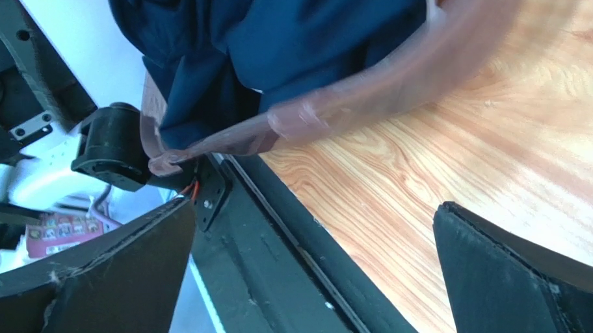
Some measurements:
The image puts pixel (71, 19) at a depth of 70 cm.
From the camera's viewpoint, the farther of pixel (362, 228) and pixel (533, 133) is pixel (362, 228).
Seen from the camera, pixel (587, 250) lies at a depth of 20 cm.
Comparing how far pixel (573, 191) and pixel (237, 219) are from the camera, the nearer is pixel (573, 191).
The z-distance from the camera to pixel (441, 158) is 28 cm.
